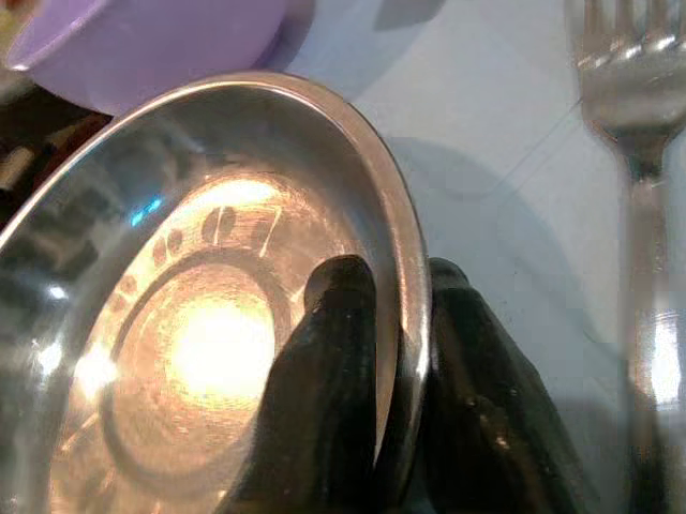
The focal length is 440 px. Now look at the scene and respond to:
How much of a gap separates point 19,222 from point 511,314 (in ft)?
0.542

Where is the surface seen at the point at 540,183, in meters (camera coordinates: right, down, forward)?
(0.046, -0.016, 0.101)

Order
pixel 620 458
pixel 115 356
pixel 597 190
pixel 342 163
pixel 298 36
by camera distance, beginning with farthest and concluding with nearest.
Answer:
pixel 298 36 → pixel 115 356 → pixel 342 163 → pixel 597 190 → pixel 620 458

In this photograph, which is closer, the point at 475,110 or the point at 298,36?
the point at 475,110

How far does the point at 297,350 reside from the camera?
0.066 meters

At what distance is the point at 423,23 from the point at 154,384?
0.150 meters

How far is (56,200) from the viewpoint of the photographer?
158 millimetres

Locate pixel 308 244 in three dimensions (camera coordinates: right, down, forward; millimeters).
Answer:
(-11, -2, 130)

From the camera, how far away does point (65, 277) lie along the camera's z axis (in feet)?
0.538

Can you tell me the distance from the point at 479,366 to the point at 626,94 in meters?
0.070

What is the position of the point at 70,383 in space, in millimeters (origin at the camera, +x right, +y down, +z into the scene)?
(-99, 48, 158)

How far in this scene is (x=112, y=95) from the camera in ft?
0.511

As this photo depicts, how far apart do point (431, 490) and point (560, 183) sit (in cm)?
7.1

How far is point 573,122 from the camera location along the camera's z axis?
10.3 cm

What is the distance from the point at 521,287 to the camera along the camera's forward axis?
0.090 metres

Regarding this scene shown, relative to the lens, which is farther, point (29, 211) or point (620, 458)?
point (29, 211)

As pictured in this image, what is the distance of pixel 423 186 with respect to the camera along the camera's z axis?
0.116m

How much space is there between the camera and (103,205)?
0.536ft

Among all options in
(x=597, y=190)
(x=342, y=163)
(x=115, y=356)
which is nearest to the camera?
(x=597, y=190)

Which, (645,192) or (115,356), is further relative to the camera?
(115,356)

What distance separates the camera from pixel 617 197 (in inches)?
3.55

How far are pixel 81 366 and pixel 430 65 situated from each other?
0.529 ft

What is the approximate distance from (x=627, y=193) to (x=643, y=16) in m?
0.040
